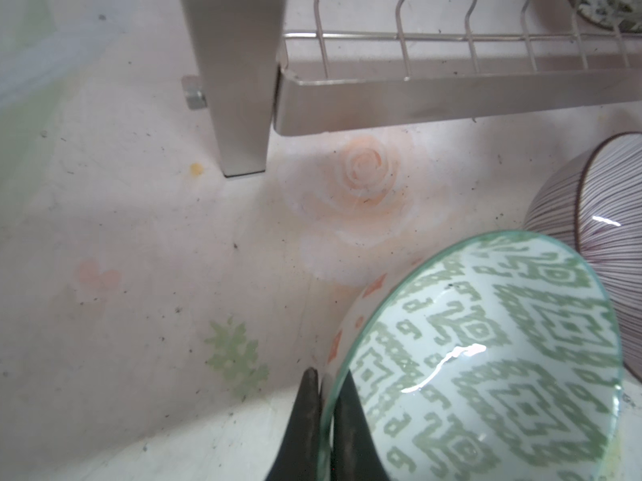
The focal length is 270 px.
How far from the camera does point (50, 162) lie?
0.116m

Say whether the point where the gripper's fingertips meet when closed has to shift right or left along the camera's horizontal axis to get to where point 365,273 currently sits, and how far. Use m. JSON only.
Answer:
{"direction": "right", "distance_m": 0.023}

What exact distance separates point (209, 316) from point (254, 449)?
0.059 m

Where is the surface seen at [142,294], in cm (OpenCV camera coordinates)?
(-7.7, 2.2, 11.9)

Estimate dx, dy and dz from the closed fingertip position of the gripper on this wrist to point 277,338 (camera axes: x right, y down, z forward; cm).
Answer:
(-2.2, -0.4, 3.5)

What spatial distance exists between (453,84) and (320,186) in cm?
7.4

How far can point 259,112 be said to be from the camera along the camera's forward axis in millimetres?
87

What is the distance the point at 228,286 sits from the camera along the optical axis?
12.8 cm

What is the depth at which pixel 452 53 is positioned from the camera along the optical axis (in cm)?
17.4

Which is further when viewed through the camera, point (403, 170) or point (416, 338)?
point (403, 170)

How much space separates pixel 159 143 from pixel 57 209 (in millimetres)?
47

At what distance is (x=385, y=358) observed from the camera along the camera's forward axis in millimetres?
128

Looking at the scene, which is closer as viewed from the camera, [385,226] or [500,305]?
[500,305]

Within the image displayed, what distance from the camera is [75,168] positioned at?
0.118 m

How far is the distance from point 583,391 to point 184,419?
0.547ft

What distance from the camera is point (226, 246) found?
0.129m

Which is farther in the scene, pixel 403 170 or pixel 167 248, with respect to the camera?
pixel 403 170

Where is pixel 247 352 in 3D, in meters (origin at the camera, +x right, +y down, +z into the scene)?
(-0.034, 0.048, 0.127)

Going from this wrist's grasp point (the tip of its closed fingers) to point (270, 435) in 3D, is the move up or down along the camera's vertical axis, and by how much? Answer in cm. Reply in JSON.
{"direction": "down", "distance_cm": 3.5}

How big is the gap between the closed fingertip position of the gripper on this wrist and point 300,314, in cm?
4.3

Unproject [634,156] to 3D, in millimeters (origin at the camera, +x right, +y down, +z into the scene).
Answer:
(161, -40, 133)

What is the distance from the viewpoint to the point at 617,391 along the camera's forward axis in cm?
10.4

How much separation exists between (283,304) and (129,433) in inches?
3.00

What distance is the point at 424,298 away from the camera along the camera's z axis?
0.411ft

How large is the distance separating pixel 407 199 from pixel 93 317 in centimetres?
15.9
